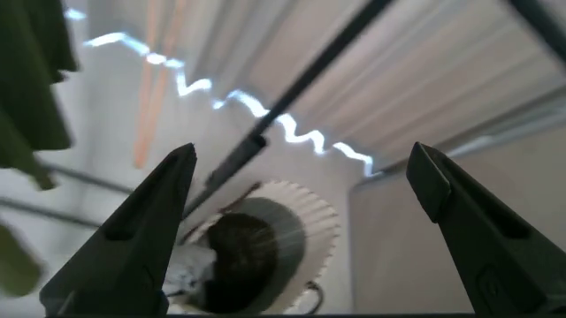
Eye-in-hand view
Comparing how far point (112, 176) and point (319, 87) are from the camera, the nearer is point (112, 176).
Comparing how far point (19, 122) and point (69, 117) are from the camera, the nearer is point (19, 122).
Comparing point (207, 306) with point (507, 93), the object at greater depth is point (507, 93).
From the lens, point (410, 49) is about 1.052 meters away.
